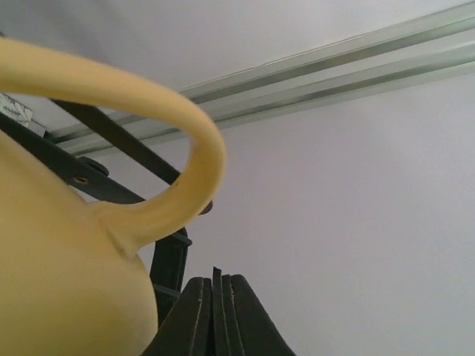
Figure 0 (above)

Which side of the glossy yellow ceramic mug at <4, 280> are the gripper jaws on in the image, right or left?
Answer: right
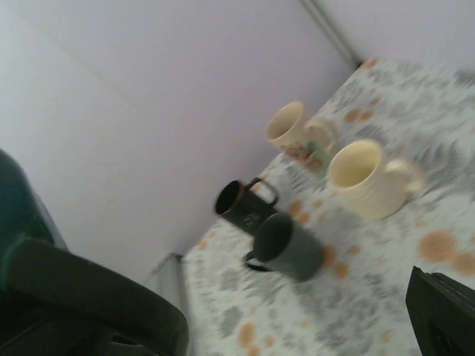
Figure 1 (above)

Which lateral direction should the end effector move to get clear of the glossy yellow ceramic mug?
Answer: left
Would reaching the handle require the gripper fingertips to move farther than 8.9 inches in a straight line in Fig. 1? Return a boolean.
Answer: true
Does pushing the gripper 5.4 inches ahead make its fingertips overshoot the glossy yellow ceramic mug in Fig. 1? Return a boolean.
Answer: false
